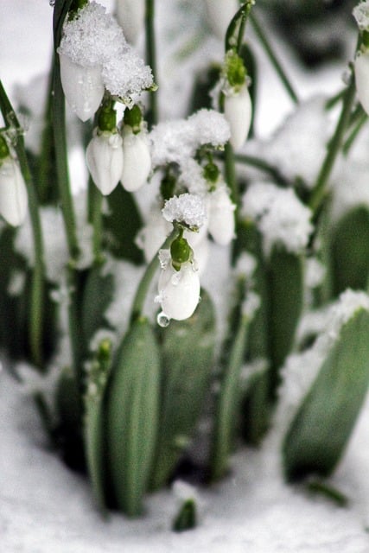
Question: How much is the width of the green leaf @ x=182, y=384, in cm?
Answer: Something like 2 centimetres.

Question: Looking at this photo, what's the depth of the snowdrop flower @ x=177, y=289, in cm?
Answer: Roughly 29 centimetres.

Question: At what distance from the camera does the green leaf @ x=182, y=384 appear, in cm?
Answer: Somewhere near 39 centimetres.

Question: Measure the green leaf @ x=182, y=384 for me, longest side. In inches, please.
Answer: That's around 3 inches.

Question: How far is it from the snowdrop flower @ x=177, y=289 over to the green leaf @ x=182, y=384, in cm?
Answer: I'd say 10 centimetres.

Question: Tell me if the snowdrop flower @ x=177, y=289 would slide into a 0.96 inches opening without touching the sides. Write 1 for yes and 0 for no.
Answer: 1

